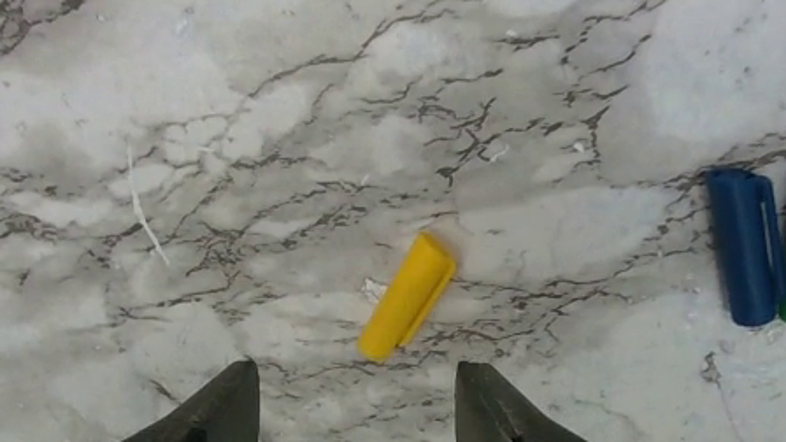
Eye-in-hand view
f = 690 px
Query: Always grabbing the rightmost remaining item in view, which of the dark blue cap at (743, 200) or the yellow cap at (423, 278) gets picked second? Answer in JSON.
Result: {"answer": "the yellow cap"}
Query: With a barrier placed midway between the dark blue cap at (743, 200) and the yellow cap at (423, 278), which side of it in the image, left or right, would the arm reach to grab the dark blue cap at (743, 200)? Answer in JSON.
Result: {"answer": "right"}
